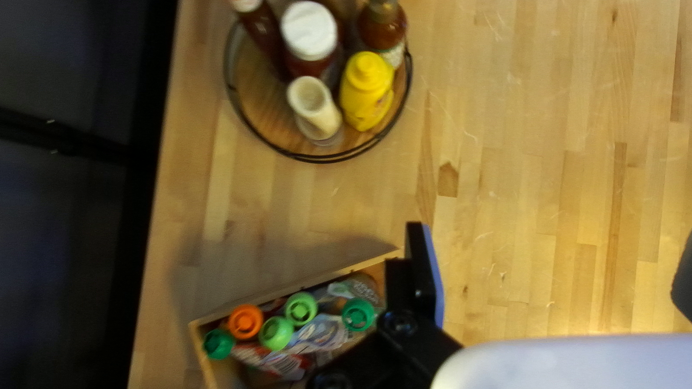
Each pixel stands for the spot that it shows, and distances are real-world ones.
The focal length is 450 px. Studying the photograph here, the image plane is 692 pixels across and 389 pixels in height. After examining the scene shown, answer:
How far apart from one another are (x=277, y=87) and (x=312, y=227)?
0.634 feet

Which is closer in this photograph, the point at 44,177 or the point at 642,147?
the point at 642,147

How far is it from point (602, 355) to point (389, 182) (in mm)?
547

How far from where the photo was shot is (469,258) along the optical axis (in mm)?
606

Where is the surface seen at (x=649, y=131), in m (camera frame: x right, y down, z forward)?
(0.419, -0.088, 0.604)

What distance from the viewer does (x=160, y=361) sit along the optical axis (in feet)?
2.032

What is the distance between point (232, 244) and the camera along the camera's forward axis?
0.625 meters

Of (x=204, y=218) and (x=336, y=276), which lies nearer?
(x=336, y=276)

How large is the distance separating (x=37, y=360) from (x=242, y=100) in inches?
18.40

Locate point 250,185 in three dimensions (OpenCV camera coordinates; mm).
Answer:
(-130, -13, 629)

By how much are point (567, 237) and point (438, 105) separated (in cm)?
25.4

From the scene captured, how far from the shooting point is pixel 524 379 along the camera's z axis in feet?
0.234

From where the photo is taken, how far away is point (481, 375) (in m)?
0.073

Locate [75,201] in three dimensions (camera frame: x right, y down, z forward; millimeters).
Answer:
(-412, 11, 712)

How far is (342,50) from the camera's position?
0.516 meters

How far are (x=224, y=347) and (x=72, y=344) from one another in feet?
1.308

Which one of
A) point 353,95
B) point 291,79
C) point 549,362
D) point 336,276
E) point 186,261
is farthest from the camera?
point 186,261

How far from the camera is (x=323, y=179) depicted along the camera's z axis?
0.624m

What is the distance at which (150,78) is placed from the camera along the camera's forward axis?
853 millimetres

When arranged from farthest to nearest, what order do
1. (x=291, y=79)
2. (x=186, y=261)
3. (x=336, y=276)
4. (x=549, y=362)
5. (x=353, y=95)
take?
(x=186, y=261) → (x=291, y=79) → (x=336, y=276) → (x=353, y=95) → (x=549, y=362)

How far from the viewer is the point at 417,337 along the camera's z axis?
0.099 meters

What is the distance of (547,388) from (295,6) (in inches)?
17.78
